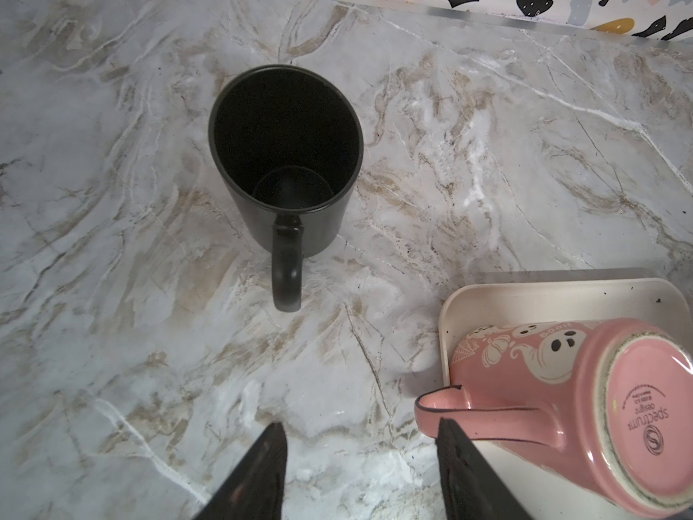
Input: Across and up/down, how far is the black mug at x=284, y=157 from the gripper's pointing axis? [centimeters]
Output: 6.1 centimeters to the left, 6.1 centimeters up.
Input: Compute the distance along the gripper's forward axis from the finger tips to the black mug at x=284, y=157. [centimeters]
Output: 18.6 centimeters.
